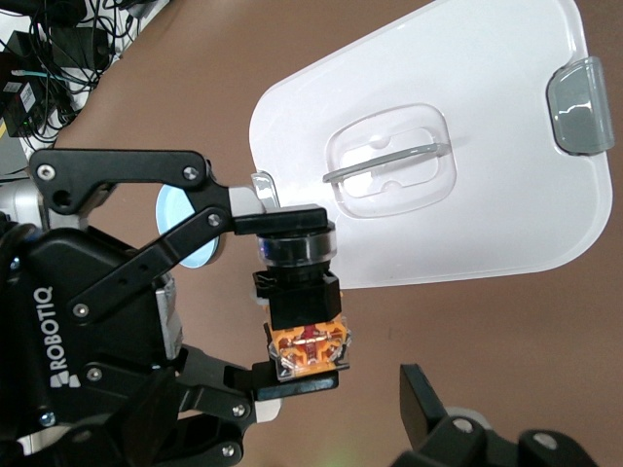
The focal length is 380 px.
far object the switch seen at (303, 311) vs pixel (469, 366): Pixel (469, 366).
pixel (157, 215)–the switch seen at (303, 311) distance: 0.744 meters.
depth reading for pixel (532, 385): 0.474 meters.
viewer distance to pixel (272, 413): 0.164 meters.
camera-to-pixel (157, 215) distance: 0.808 meters.
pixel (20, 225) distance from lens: 0.141 meters.
